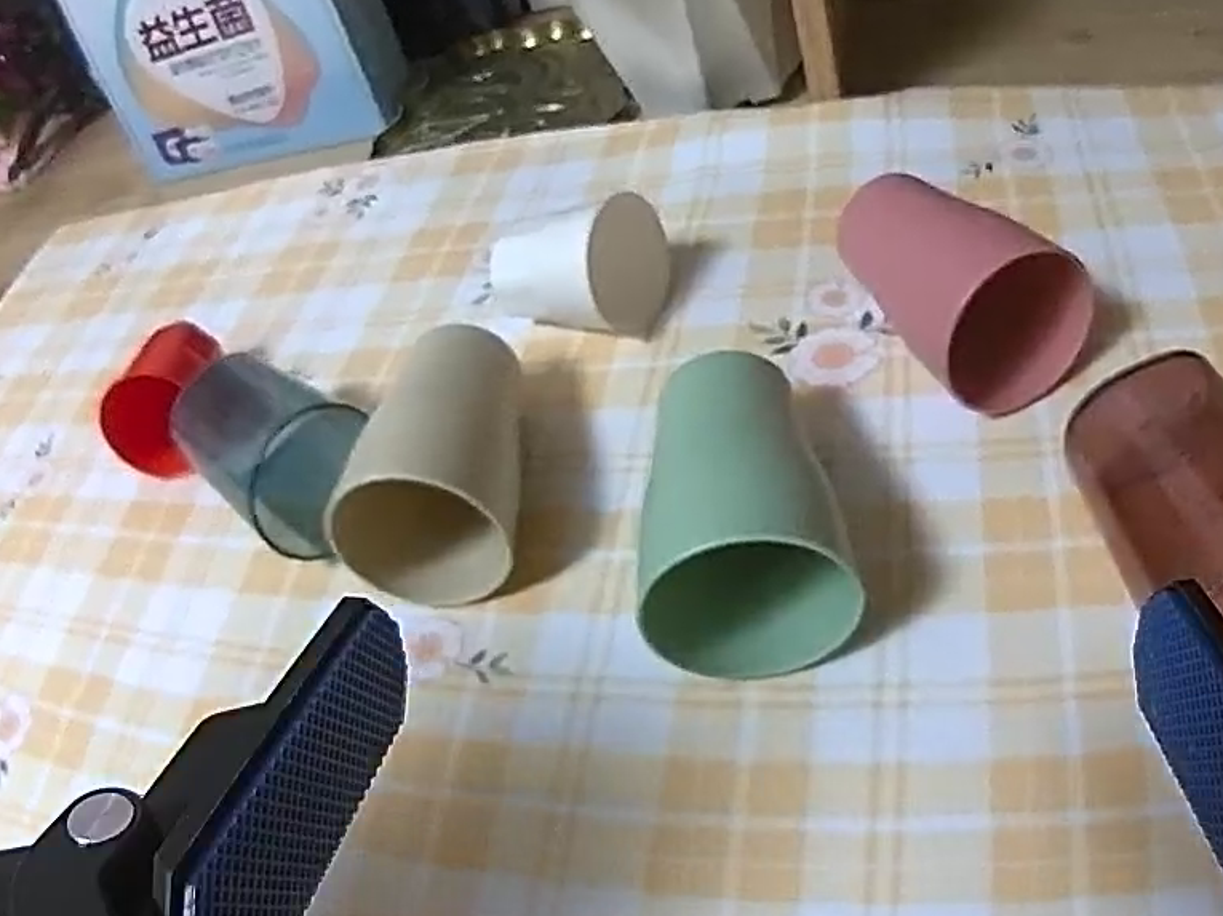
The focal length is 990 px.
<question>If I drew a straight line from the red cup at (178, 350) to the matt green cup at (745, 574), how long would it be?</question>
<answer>12.8 inches.</answer>
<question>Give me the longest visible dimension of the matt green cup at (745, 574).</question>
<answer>4.5 inches.</answer>
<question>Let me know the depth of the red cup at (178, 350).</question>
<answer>17.8 inches.</answer>
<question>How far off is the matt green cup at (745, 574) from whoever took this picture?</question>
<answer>13.7 inches.</answer>
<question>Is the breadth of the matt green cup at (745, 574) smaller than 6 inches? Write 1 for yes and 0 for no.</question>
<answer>1</answer>
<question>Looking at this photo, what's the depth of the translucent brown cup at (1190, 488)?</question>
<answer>10.7 inches.</answer>
